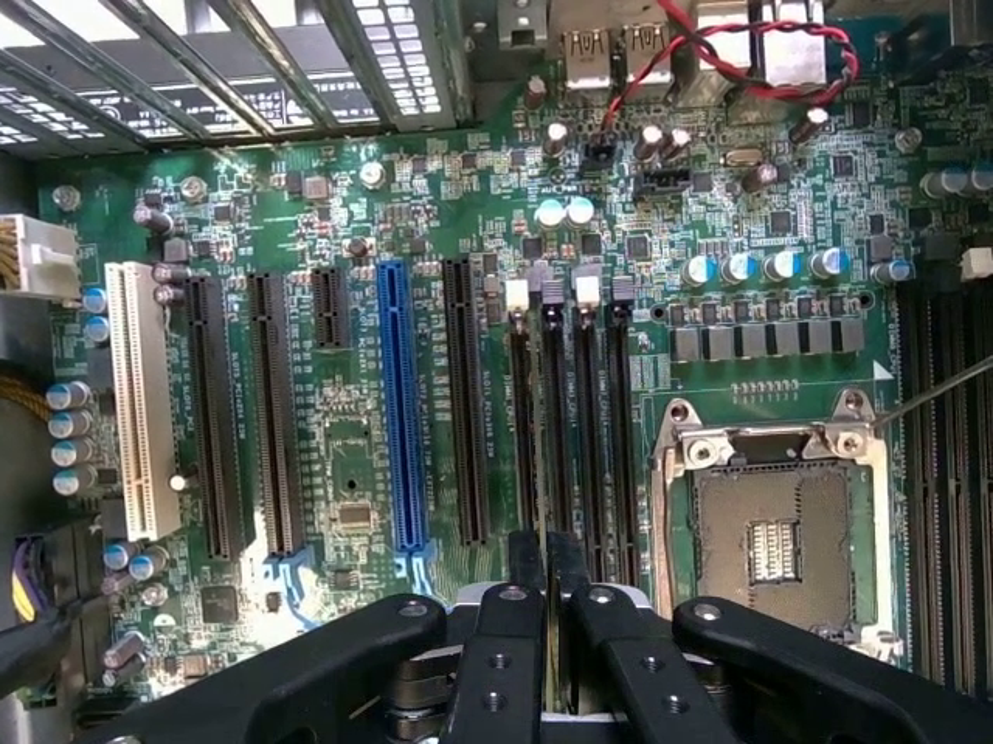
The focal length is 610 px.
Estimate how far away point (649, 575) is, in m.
0.20
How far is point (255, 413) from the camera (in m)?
0.20
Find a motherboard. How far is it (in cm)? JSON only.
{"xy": [366, 357], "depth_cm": 20.0}
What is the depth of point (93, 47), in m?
0.14
